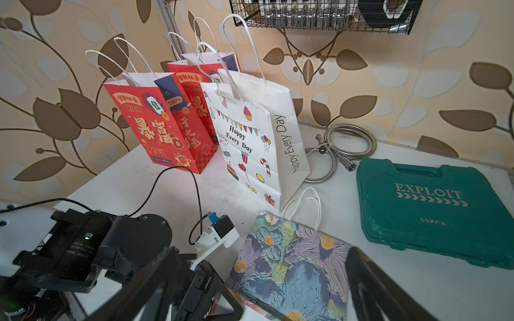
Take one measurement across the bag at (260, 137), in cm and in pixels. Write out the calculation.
True size ≈ 29.1 cm
Edges: (240, 72), (282, 207)
Size in pixels = sqrt((282 - 240)^2 + (207 - 72)^2) = 141 px
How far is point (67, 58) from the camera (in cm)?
55.3
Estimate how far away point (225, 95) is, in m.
0.321
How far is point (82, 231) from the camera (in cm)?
22.8
